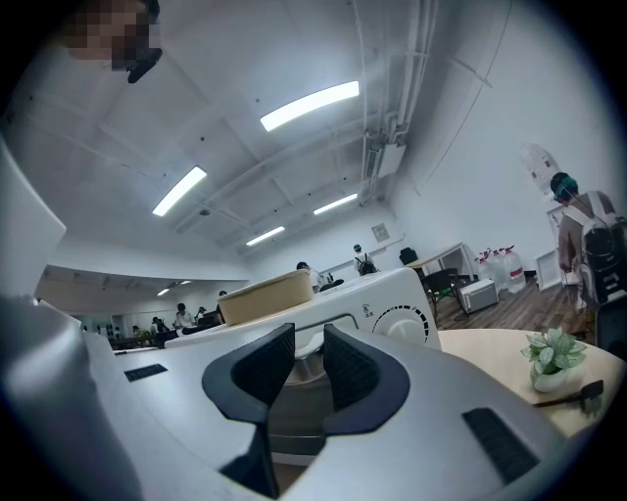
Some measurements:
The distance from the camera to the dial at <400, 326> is 10 centimeters.
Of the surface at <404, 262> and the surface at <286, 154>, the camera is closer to the surface at <286, 154>.
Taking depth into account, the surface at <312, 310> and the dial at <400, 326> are 8 centimeters apart.
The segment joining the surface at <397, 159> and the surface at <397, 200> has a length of 142 centimeters.
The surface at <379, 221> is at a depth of 438 centimeters.
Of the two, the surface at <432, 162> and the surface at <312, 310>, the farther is the surface at <432, 162>.
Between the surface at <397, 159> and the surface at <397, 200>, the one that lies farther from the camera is the surface at <397, 200>.
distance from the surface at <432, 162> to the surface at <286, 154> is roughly 263 centimeters
